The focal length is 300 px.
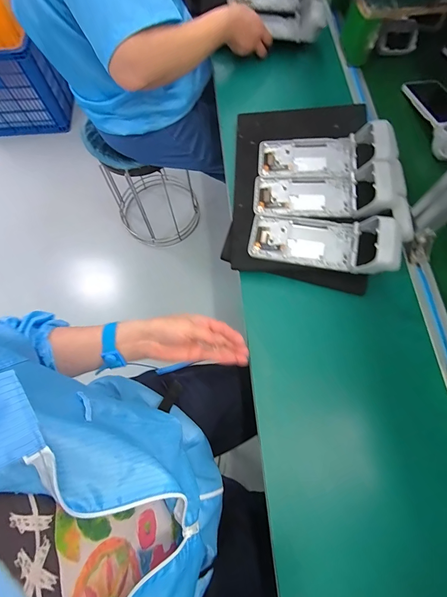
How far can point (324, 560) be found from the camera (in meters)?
0.430

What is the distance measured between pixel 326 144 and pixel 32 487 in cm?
61.6

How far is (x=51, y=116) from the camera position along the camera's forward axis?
1.394 meters

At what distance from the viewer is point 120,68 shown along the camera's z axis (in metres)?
0.528

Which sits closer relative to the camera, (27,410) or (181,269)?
(27,410)

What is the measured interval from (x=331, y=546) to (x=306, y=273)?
0.411m

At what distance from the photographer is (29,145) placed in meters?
1.476

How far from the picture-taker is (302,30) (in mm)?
601

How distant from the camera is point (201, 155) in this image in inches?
32.75

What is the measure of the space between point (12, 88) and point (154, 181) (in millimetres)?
665

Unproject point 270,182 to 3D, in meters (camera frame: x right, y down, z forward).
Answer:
(0.084, -0.207, 0.532)

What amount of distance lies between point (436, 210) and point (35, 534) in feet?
1.927

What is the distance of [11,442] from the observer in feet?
0.695

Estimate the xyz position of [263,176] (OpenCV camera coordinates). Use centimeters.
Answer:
(7.2, -21.9, 53.7)

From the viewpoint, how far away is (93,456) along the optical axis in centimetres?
26.1

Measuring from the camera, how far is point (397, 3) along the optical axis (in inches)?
21.70

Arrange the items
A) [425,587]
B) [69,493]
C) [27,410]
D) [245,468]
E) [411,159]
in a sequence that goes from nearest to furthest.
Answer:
[27,410] → [69,493] → [425,587] → [411,159] → [245,468]

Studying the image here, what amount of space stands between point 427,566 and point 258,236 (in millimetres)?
511

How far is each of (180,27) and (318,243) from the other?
0.448 m

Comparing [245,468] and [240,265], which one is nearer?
[240,265]

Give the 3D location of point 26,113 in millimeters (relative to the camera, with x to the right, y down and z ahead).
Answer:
(-895, -840, 1355)

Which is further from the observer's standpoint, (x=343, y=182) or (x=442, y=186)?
(x=343, y=182)

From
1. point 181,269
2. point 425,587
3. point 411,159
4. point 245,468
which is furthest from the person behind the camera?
point 181,269
